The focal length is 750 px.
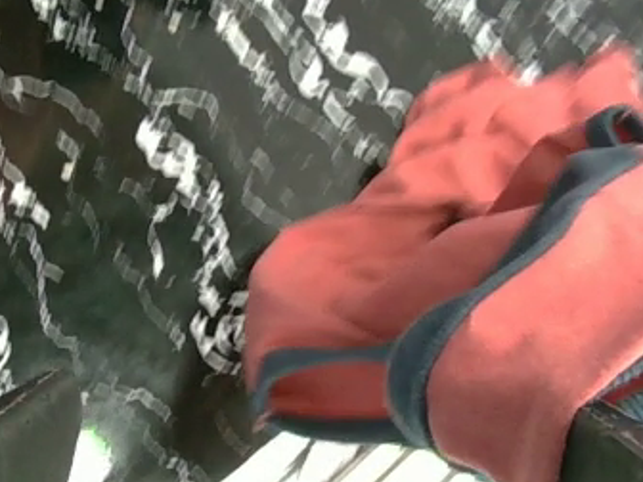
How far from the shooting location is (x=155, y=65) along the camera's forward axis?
1.597 ft

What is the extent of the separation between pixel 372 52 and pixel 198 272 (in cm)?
23.5

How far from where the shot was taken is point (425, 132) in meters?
0.550

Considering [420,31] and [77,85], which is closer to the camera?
[77,85]

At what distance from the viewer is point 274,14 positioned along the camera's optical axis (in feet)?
1.792

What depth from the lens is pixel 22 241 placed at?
1.333ft

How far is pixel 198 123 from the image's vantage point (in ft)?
1.589

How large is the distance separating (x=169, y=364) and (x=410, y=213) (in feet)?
0.587

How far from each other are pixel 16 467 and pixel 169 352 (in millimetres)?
308

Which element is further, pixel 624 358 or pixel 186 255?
pixel 186 255

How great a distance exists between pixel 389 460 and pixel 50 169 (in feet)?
0.872

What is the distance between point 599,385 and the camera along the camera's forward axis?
4.88 inches

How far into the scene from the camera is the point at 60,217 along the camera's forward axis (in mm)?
421

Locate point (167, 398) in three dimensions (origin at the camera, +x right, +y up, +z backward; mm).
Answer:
(-85, -88, -407)

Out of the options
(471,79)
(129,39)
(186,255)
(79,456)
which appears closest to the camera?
(79,456)

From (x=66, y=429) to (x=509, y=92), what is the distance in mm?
524

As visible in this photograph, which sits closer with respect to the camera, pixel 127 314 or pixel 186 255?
pixel 127 314

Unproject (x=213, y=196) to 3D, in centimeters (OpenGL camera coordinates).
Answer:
(-6.8, 2.8, -46.9)

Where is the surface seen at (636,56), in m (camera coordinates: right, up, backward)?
(0.300, 0.175, -0.724)

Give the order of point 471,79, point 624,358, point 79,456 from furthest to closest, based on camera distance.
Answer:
point 471,79, point 79,456, point 624,358

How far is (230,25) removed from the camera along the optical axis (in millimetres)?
525

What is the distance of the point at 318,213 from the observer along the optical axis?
497 mm

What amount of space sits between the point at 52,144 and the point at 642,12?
59.8 centimetres
